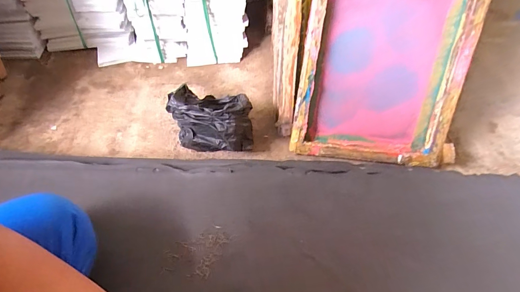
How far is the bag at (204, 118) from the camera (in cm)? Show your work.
Endpoints: (165, 109), (252, 109)
Real size ~ 19.2 cm
Size in pixels = 252 - 165 = 87 px
Focal length ~ 310 px
Depth = focal length * real size / size in pixels = 310 * 19.2 / 87 = 68.4 cm
